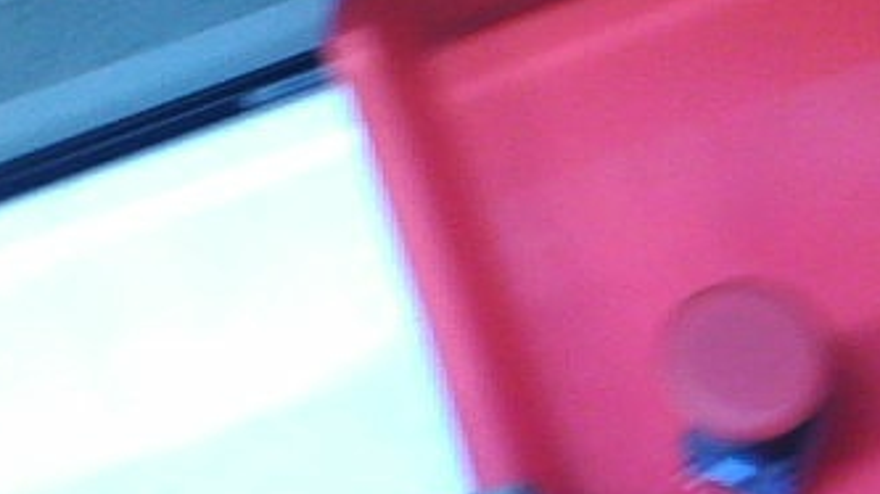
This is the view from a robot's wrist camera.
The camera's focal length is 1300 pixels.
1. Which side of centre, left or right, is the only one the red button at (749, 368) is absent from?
left
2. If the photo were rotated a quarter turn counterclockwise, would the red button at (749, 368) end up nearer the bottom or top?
top
